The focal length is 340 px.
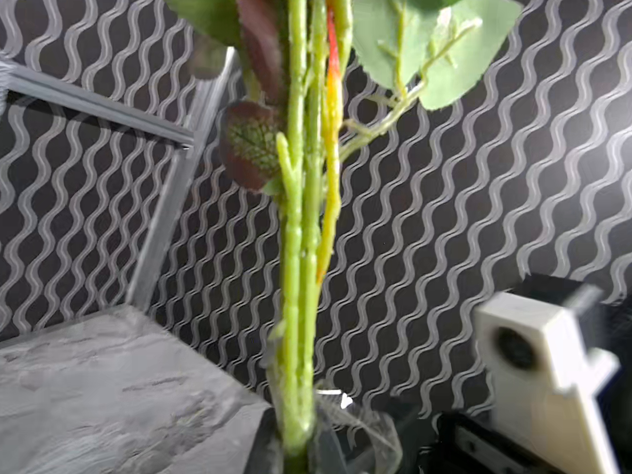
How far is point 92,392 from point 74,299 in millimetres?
197

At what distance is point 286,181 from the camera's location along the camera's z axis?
0.240 feet

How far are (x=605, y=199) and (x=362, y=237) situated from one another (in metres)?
0.36

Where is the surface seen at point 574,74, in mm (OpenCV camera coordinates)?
(385, -227, 511)

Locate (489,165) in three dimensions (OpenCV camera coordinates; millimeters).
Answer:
(279, -109, 554)

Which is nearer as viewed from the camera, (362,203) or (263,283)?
(362,203)

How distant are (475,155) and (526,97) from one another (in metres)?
0.11

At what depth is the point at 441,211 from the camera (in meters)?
0.58

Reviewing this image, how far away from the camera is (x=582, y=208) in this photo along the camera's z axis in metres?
0.52

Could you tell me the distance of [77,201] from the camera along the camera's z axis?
21.74 inches

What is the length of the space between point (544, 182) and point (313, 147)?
1.900 ft

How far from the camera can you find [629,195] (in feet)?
1.63

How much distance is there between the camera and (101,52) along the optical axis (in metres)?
0.49

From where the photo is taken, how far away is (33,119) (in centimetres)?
44.5

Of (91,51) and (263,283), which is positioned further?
(263,283)

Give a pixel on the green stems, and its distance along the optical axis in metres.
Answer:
[296,251], 0.075 metres

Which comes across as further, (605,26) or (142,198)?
(142,198)

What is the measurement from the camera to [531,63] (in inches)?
20.83
